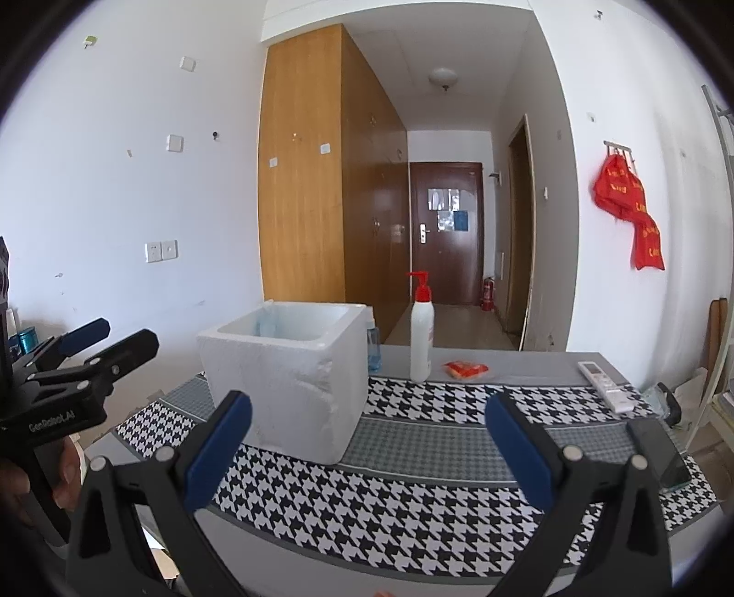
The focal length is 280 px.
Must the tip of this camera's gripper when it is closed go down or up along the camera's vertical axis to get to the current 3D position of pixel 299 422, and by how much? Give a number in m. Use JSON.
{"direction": "down", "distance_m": 0.087}

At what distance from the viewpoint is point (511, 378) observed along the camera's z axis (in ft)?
1.597

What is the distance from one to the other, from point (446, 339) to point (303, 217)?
1829mm

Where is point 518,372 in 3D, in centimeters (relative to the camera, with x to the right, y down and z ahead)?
(30.5, 12.1, 50.5)

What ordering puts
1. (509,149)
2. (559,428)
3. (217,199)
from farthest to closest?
(509,149)
(217,199)
(559,428)

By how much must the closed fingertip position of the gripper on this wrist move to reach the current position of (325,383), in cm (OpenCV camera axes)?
(-4.3, 3.5, 14.6)

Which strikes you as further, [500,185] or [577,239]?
[500,185]

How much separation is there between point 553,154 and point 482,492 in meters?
1.796

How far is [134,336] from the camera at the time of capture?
121mm

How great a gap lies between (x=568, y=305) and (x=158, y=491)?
164.0 centimetres

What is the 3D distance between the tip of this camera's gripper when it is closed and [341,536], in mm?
198

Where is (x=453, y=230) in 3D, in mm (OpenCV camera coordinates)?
(1179, -1138, 3664)

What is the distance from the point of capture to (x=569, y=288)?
1.206m

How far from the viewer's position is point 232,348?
28.6cm

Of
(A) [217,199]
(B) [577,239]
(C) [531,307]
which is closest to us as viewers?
(B) [577,239]

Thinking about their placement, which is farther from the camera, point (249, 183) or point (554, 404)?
point (249, 183)

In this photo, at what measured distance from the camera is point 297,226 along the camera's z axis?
1.599 metres

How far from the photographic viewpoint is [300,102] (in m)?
1.362

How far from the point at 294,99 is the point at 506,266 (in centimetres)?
263.2

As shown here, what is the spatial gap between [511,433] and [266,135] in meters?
1.969

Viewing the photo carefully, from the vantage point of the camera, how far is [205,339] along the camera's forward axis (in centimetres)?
29.4

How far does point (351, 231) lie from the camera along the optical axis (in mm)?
1650

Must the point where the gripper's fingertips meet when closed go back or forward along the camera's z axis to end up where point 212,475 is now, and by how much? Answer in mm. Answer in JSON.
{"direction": "back", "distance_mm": 61}

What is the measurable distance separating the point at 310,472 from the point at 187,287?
1241mm

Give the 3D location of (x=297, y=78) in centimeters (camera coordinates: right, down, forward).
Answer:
(-46.2, -152.3, 131.3)

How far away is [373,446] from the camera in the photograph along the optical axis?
13.51 inches

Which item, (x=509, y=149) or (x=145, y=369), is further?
(x=509, y=149)
